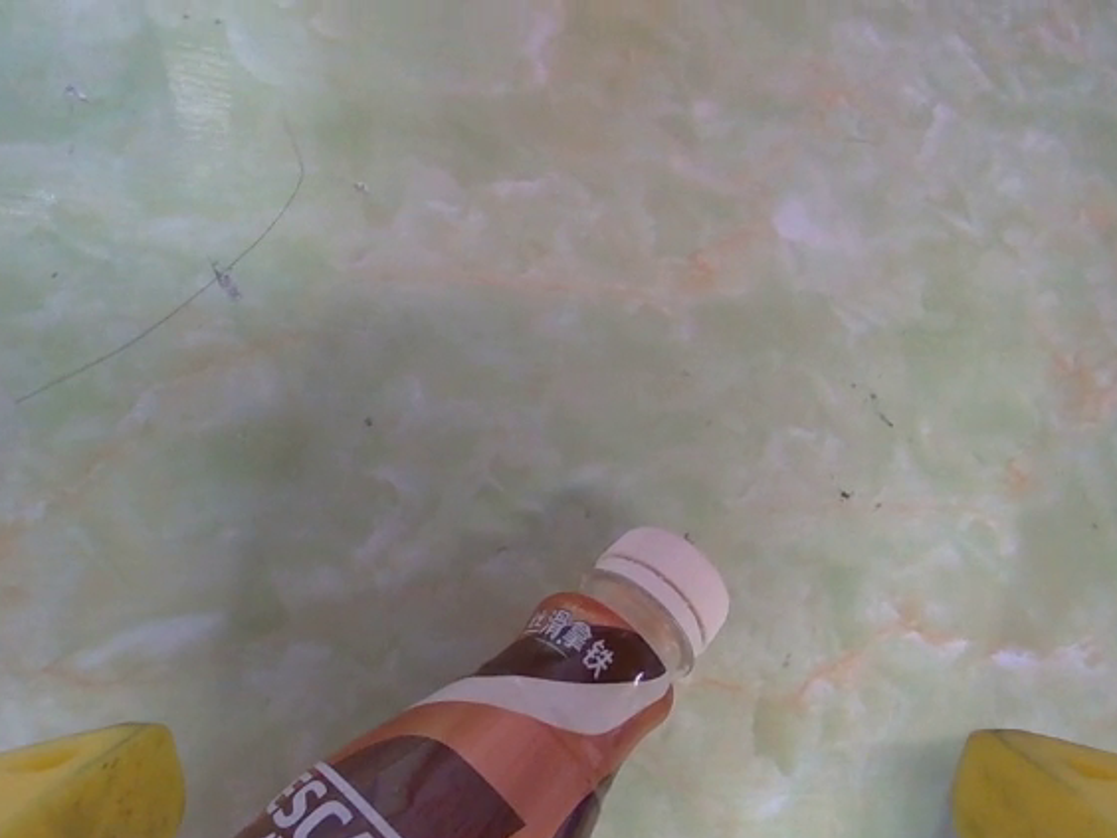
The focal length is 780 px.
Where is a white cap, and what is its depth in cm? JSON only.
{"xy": [656, 559], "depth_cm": 17.7}
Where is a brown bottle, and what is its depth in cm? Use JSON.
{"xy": [434, 837], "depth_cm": 12.8}
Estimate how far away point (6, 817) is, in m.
0.066
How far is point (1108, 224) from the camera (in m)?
0.289
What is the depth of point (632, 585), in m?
0.173
